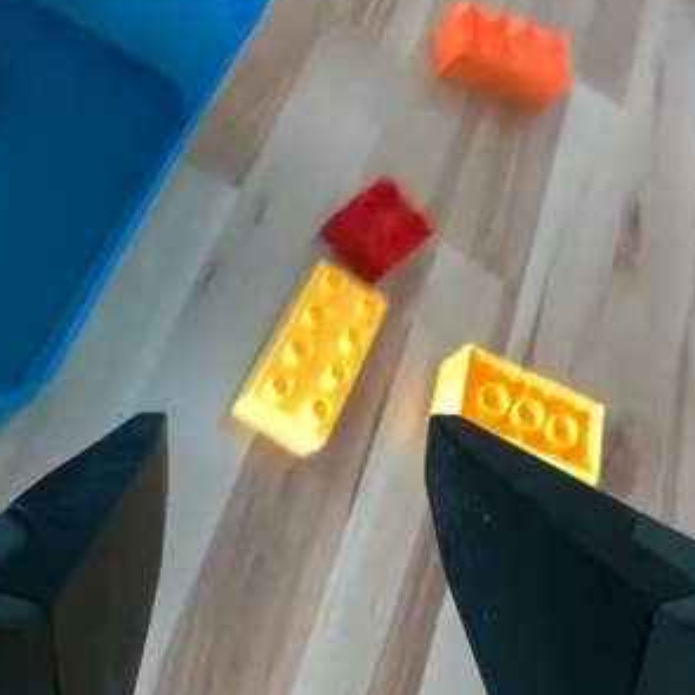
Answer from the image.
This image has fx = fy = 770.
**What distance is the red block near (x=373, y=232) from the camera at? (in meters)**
0.300 m

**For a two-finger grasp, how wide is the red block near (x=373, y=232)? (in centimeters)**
3.4 cm

